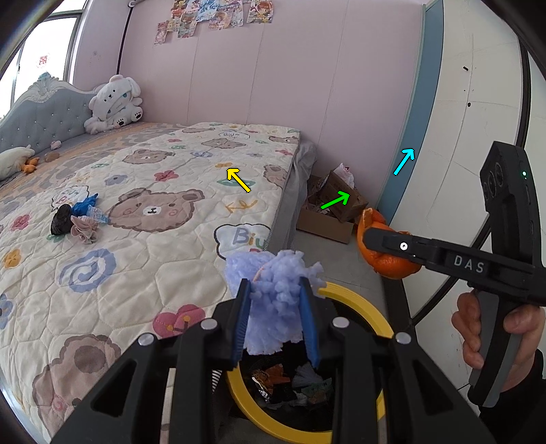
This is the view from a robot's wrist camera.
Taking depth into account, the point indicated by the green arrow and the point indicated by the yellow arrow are 91.3 cm apart.
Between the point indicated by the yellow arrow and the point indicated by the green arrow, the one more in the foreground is the point indicated by the yellow arrow.
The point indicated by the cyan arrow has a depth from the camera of 109.2 cm.
